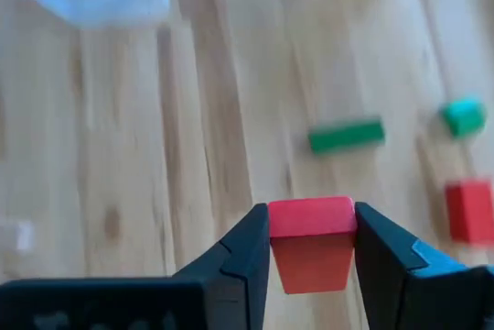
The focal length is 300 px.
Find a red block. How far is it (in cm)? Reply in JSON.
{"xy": [474, 230], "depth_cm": 26.8}
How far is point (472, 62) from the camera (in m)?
0.32
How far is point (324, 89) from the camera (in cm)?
32.7
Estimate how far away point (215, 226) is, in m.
0.31
